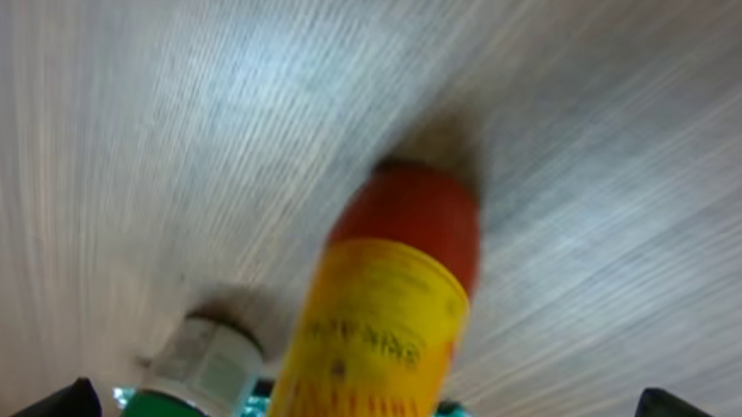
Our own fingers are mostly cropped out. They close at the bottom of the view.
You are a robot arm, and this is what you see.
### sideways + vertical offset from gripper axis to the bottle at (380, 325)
5mm right / 40mm down

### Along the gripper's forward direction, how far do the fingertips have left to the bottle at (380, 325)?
approx. 80mm

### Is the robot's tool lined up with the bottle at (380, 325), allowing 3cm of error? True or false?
false

